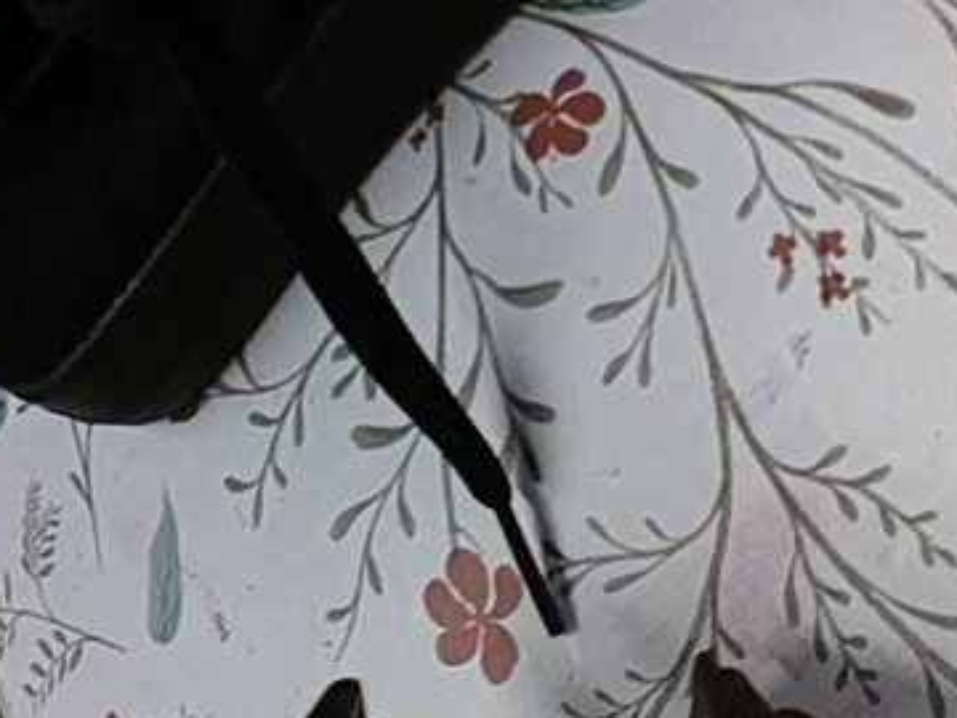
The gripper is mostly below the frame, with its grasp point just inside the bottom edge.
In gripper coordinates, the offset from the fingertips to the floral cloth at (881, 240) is 1.6 inches right, 1.7 inches up and 1.2 inches forward.
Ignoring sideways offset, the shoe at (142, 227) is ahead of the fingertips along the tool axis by 2.5 inches.
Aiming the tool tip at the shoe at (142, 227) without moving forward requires 2.4 inches left and 1.3 inches up.
